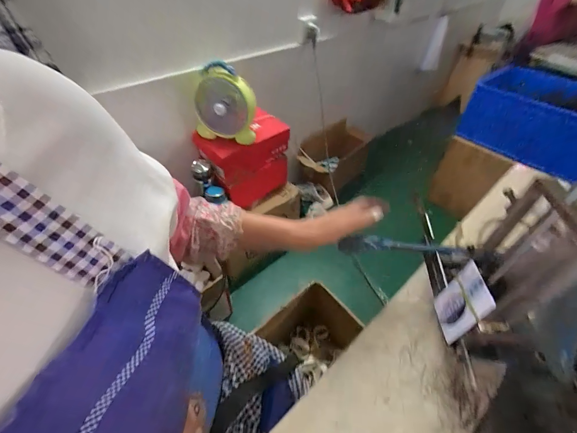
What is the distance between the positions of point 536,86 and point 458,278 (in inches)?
44.96

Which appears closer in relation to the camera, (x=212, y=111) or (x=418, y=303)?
(x=418, y=303)

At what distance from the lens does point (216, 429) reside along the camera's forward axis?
1.071 ft

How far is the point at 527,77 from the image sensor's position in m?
1.014

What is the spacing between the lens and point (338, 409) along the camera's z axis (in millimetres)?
341

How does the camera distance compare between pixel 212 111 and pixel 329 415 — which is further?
pixel 212 111

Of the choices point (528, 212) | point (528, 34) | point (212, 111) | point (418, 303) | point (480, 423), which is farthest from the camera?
point (528, 34)

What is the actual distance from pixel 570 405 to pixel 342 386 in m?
0.241

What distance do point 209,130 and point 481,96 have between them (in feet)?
3.362

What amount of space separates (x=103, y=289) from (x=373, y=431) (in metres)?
0.335

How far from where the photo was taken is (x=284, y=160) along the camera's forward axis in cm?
112.3

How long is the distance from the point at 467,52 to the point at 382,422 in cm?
224.7

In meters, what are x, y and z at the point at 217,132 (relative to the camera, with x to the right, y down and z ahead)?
(-0.263, -0.313, 1.029)

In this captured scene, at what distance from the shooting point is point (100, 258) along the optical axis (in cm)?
16.6

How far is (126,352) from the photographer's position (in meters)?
0.174

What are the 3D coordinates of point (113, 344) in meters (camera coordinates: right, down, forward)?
(-0.108, 0.078, 0.170)

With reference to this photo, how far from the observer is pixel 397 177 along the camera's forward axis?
1.604 m

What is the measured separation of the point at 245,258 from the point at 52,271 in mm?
1053

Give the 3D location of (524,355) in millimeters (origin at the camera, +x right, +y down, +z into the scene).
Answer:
(300, 176, 350)

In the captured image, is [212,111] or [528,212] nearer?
[528,212]

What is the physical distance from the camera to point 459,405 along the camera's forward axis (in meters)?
0.341

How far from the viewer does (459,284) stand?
0.311 meters

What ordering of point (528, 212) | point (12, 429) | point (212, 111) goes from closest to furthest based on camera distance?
point (12, 429) → point (528, 212) → point (212, 111)
